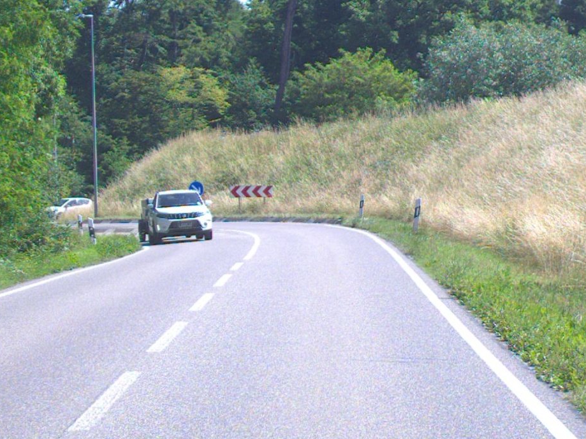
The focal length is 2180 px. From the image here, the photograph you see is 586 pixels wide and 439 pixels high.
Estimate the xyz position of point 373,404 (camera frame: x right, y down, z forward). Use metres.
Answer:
(0.54, 1.22, 14.48)

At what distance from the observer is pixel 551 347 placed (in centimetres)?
1831

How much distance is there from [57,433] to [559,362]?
5.47 metres

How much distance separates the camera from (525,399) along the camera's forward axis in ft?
48.7

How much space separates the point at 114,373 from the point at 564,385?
340cm

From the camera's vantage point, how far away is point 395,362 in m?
17.5

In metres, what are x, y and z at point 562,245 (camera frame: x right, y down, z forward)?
(4.43, 0.42, 35.78)

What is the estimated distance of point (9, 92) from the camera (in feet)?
149

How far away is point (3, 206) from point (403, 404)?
31196 millimetres

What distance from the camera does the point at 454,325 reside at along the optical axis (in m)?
22.0

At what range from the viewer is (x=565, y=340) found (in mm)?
18393

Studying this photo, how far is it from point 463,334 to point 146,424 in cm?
794

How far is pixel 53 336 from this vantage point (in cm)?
2034

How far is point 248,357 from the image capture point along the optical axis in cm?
1818

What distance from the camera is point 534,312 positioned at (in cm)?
2096

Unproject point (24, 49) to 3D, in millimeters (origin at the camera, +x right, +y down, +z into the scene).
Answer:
(-5557, -3494, 45339)
